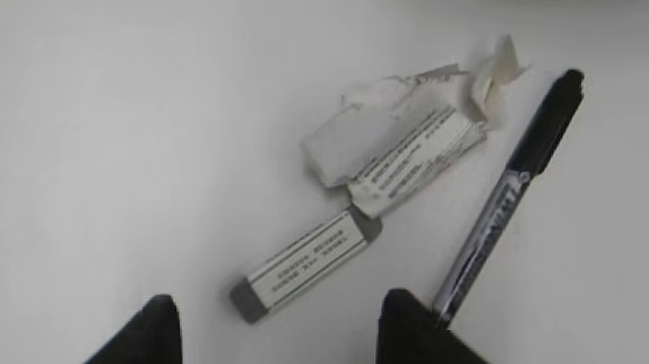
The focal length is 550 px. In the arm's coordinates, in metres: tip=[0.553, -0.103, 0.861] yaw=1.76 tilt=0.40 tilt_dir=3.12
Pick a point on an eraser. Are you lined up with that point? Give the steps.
Eraser: pixel (304, 265)
Spot straight below the gripper: (260, 282)
Gap right in the picture ~ 0.016 m
Gap up in the picture ~ 0.006 m
Picture right, in the arm's axes = (cos(yaw), sin(yaw)) = (cos(1.76), sin(1.76)) = (-0.188, 0.982)
Picture up, in the arm's axes = (-sin(yaw), cos(yaw)) = (-0.982, -0.188)
Move = gap right * picture right + gap up * picture up = 0.016 * (-0.188, 0.982) + 0.006 * (-0.982, -0.188) = (-0.009, 0.015) m
Goal = tip + move = (0.553, -0.103) + (-0.009, 0.015) = (0.544, -0.088) m
Distance to move = sqrt((-0.009)**2 + 0.015**2) = 0.017 m
Lined up (within 0.02 m)? 0.017 < 0.02, so yes
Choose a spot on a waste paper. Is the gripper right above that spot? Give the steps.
Waste paper: pixel (400, 138)
Spot straight below the gripper: (260, 282)
Gap right in the picture ~ 0.048 m
Gap up in the picture ~ 0.051 m
Picture right, in the arm's axes = (cos(yaw), sin(yaw)) = (cos(1.76), sin(1.76)) = (-0.188, 0.982)
Picture up, in the arm's axes = (-sin(yaw), cos(yaw)) = (-0.982, -0.188)
Move = gap right * picture right + gap up * picture up = 0.048 * (-0.188, 0.982) + 0.051 * (-0.982, -0.188) = (-0.059, 0.038) m
Goal = tip + move = (0.553, -0.103) + (-0.059, 0.038) = (0.494, -0.065) m
Distance to move = sqrt((-0.059)**2 + 0.038**2) = 0.070 m
Lined up (within 0.02 m)? 0.070 >= 0.02, so no
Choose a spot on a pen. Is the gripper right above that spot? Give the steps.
Pen: pixel (508, 195)
Spot straight below the gripper: (260, 282)
Gap right in the picture ~ 0.099 m
Gap up in the picture ~ 0.032 m
Picture right, in the arm's axes = (cos(yaw), sin(yaw)) = (cos(1.76), sin(1.76)) = (-0.188, 0.982)
Picture up, in the arm's axes = (-sin(yaw), cos(yaw)) = (-0.982, -0.188)
Move = gap right * picture right + gap up * picture up = 0.099 * (-0.188, 0.982) + 0.032 * (-0.982, -0.188) = (-0.050, 0.091) m
Goal = tip + move = (0.553, -0.103) + (-0.050, 0.091) = (0.503, -0.012) m
Distance to move = sqrt((-0.050)**2 + 0.091**2) = 0.104 m
Lined up (within 0.02 m)? 0.104 >= 0.02, so no
